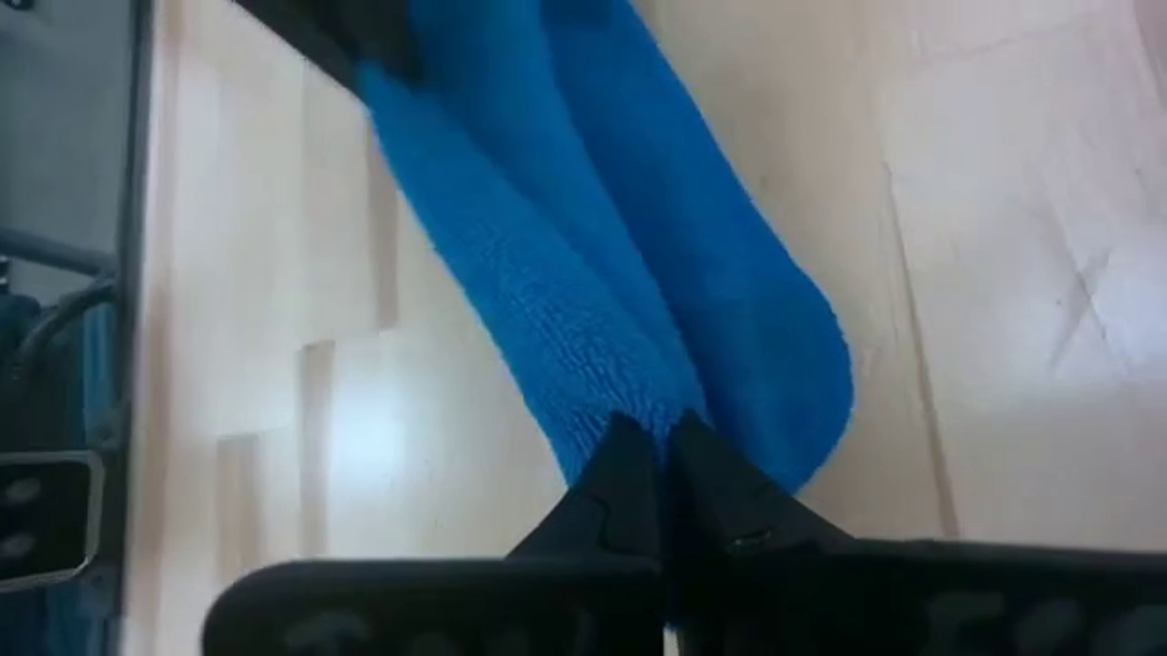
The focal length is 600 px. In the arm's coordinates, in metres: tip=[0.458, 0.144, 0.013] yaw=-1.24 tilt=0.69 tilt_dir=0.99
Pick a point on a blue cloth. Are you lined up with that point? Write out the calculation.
Blue cloth: at (653, 312)
Where the gripper would land, going straight down: (695, 431)
Gap right in the image ≈ 0.000 m
Gap up in the image ≈ 0.023 m
Image right, in the arm's axes = (cos(yaw), sin(yaw)) = (cos(-1.24), sin(-1.24)) = (0.325, -0.946)
Image up, in the arm's axes = (-sin(yaw), cos(yaw)) = (0.946, 0.325)
Move = gap right · image right + gap up · image up = 0.000 · (0.325, -0.946) + 0.023 · (0.946, 0.325) = (0.022, 0.007) m
Goal = tip + move = (0.458, 0.144) + (0.022, 0.007) = (0.480, 0.151) m
Length of the move = √(0.022² + 0.007²) = 0.023 m
Lined up (within 0.02 m)? 0.023 ≥ 0.02, so no
